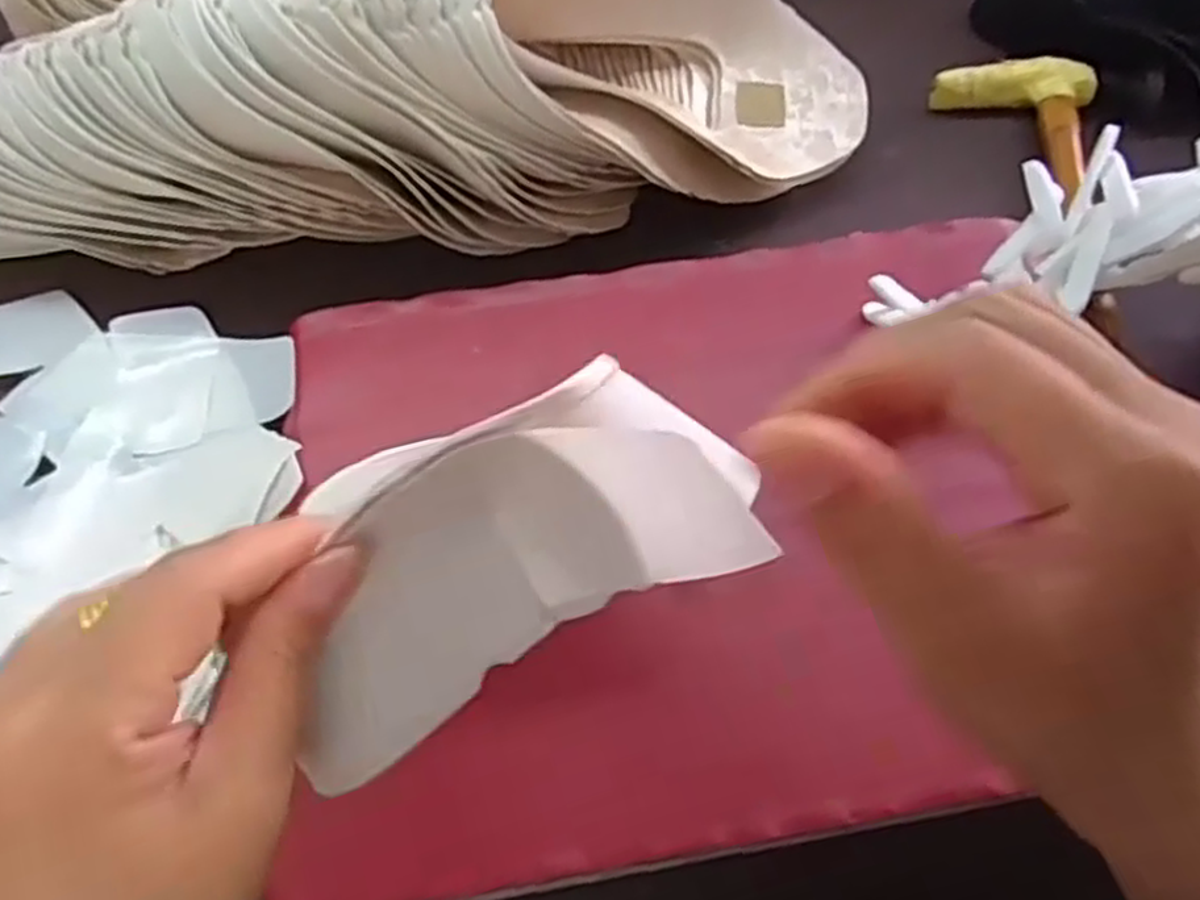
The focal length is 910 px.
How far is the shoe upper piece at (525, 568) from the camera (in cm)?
23.2
